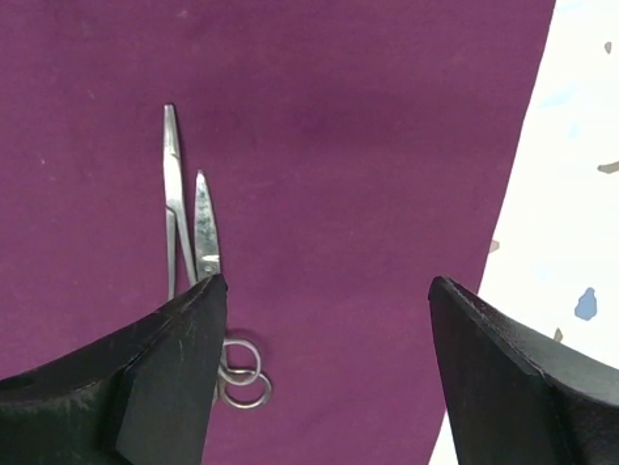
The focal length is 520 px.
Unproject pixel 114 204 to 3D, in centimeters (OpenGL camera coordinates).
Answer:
(-8.1, 1.2, -21.8)

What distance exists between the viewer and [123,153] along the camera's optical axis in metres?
0.21

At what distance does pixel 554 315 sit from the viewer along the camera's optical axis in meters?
0.26

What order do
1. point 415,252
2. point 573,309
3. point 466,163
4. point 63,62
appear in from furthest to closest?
point 573,309 > point 415,252 > point 466,163 > point 63,62

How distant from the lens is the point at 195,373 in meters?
0.12

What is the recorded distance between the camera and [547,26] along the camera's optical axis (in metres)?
0.19

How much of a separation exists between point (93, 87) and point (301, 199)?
91 millimetres

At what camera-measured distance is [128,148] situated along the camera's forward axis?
0.21 m

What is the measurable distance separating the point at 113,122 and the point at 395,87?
111mm

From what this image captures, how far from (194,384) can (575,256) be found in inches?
8.03

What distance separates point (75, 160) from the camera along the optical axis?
0.21m

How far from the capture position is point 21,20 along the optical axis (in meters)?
0.18

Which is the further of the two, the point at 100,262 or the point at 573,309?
the point at 573,309

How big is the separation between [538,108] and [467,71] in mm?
37

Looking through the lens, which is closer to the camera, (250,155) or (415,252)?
(250,155)

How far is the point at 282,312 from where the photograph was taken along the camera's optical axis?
0.818ft

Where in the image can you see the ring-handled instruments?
(176,184)

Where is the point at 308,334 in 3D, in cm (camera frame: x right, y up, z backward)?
(0.0, -5.1, -25.7)
